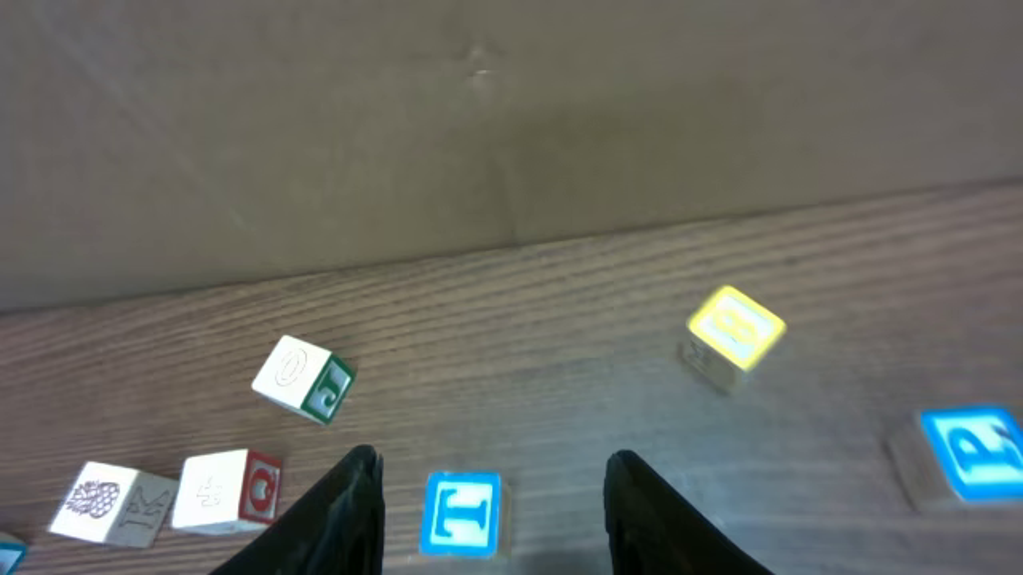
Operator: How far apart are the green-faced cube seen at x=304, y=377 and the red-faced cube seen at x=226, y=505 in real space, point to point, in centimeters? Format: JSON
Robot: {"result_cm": 6.0}
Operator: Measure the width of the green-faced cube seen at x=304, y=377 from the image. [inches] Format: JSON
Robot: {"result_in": 1.5}
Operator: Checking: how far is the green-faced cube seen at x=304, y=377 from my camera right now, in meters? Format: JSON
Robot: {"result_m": 0.240}
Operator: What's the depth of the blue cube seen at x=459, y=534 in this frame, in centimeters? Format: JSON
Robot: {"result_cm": 19.2}
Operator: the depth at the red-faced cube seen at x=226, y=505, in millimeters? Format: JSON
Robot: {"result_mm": 214}
